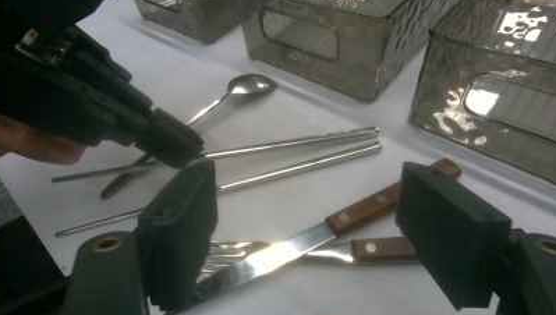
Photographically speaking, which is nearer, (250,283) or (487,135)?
(250,283)

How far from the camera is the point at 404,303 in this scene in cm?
16.0

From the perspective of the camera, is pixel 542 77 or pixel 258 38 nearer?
pixel 542 77

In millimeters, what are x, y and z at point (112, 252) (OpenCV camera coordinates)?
(-34, 19, 61)

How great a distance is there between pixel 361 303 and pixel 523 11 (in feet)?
1.203

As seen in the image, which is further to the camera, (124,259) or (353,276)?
(353,276)

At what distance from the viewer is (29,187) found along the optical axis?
243 mm

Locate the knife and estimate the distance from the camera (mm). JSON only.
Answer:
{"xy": [319, 237], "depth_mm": 182}

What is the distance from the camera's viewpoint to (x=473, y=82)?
0.187 meters

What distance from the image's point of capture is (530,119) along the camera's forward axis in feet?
0.761

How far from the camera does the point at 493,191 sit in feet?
0.645

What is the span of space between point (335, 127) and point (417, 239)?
0.550ft

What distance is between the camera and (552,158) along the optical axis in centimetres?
18.3

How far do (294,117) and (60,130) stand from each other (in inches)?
6.65

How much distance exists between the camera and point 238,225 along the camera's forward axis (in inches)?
7.96

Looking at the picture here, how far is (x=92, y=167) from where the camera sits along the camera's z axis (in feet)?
0.819

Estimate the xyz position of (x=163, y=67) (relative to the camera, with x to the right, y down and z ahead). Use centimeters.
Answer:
(-12.7, -10.0, 33.7)

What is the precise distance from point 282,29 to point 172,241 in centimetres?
24.5
